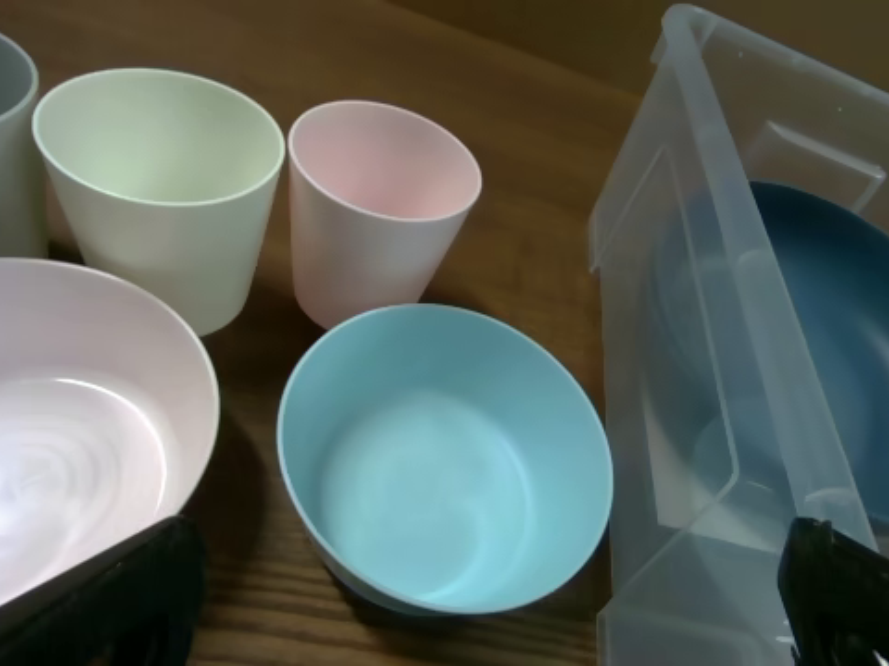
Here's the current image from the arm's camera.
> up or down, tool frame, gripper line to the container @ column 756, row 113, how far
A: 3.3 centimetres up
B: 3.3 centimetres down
A
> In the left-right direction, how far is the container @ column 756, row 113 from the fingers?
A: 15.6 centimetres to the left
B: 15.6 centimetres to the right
B
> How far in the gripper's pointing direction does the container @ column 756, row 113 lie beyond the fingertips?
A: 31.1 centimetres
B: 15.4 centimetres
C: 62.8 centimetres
A
